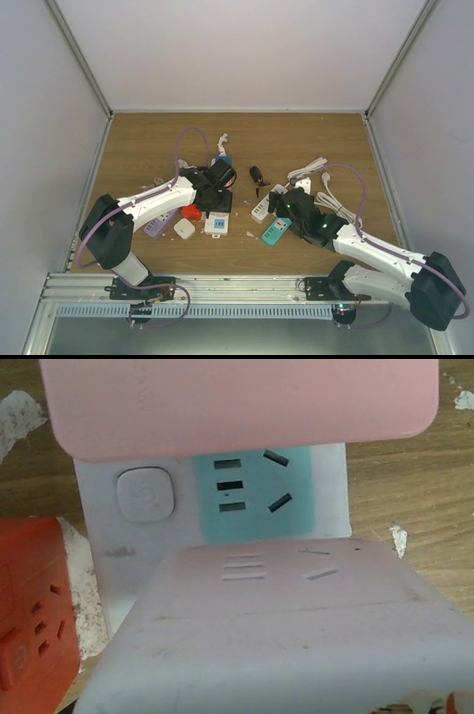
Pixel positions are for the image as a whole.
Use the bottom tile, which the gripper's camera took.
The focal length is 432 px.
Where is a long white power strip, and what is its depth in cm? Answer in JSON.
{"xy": [324, 486], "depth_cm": 13.0}
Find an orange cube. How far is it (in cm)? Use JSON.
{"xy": [1, 618], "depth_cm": 10.5}
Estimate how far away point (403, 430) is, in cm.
6.8
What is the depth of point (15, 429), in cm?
13.9
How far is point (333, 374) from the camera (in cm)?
6.4
